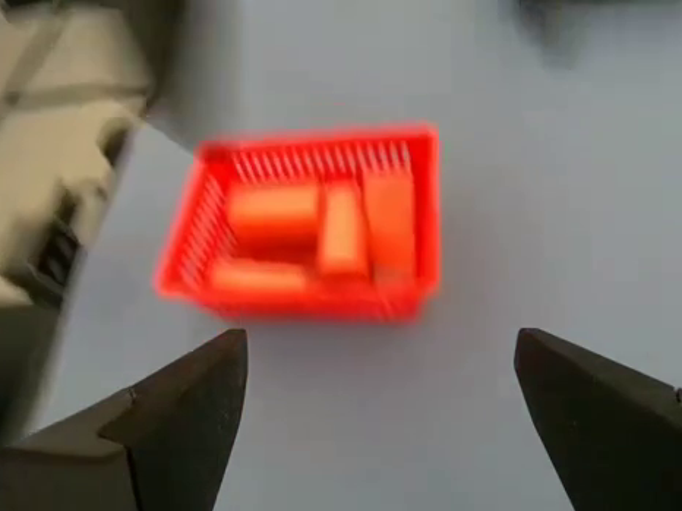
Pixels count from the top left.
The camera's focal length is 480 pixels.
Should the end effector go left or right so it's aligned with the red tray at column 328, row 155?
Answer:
left
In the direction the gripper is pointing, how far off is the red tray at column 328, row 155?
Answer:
7.8 inches
